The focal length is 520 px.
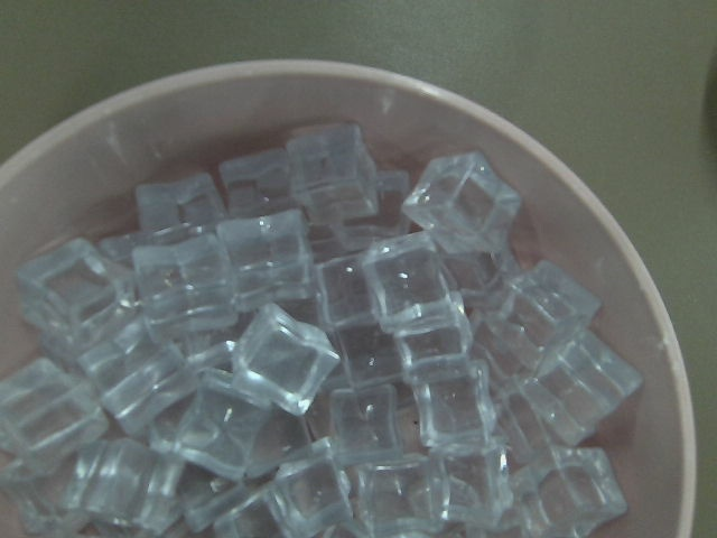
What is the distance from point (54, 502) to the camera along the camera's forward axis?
148 millimetres

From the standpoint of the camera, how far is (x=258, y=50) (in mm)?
221

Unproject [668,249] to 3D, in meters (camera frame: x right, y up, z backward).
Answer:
(0.146, 0.009, -0.245)

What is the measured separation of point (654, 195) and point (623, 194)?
0.64 inches

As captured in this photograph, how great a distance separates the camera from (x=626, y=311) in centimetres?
14.7

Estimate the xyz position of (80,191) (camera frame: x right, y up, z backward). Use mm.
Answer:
(-74, 20, -136)

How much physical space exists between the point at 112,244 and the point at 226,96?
59 mm

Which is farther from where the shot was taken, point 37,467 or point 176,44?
point 176,44

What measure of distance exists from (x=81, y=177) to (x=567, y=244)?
0.446ft

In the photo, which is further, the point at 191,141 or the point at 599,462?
the point at 599,462

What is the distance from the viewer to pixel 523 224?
0.531ft

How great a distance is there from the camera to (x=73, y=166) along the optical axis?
12.7cm

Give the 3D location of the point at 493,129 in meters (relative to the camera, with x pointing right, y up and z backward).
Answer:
(0.036, 0.037, -0.140)

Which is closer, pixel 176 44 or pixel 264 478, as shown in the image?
pixel 264 478

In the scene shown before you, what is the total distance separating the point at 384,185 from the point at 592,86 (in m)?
0.139

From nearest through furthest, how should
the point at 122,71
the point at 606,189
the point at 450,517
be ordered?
the point at 450,517
the point at 122,71
the point at 606,189

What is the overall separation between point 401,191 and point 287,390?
7.3cm

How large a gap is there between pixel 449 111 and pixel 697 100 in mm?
181

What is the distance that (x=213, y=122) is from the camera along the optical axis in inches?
5.40

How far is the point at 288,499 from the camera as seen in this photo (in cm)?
17.4

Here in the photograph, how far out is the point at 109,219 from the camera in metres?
0.155

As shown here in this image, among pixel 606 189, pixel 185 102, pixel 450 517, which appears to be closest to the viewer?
pixel 185 102

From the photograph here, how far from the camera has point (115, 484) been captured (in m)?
0.151
